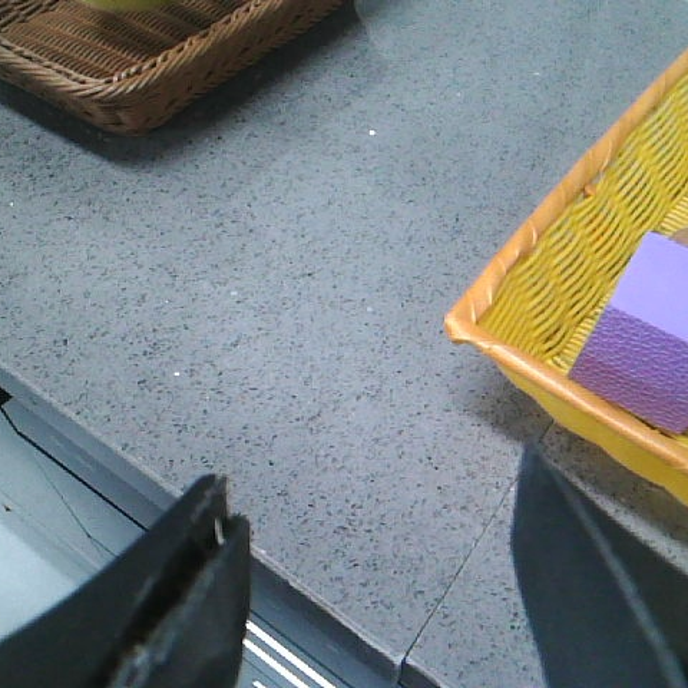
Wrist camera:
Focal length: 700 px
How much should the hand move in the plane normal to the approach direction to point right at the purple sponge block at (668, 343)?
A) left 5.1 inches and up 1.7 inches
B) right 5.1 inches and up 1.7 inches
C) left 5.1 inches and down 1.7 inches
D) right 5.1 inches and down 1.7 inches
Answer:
D)
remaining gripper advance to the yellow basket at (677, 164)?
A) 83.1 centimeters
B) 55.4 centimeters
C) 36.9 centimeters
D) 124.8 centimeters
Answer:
C)
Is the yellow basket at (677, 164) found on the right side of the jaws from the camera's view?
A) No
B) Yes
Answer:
B)
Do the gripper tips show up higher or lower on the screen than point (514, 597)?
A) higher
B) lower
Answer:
A)
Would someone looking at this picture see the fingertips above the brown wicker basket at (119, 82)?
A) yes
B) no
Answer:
B)
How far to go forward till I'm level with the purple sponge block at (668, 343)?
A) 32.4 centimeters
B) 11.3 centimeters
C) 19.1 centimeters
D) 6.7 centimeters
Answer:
C)
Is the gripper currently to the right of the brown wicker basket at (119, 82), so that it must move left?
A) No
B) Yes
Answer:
B)
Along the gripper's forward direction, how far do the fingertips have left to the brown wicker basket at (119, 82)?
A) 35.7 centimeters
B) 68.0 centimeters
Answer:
A)
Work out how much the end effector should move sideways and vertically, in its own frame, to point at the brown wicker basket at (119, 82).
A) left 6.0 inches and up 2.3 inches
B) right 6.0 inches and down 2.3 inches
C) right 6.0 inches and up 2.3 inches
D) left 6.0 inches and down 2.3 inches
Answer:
A)
